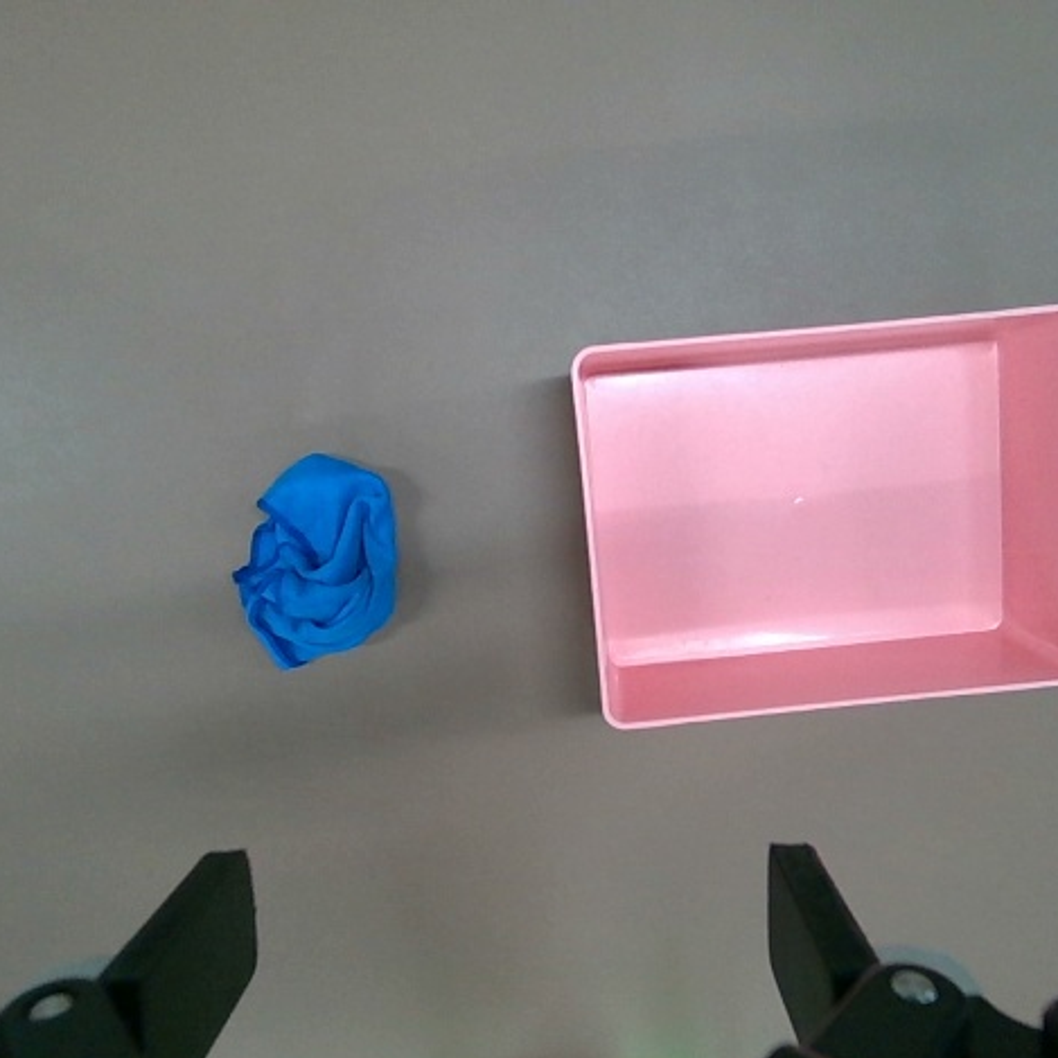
width across the blue cloth at 316,585: 115 millimeters
point-to-point distance the pink bin at 842,517–the blue cloth at 316,585: 373 millimeters
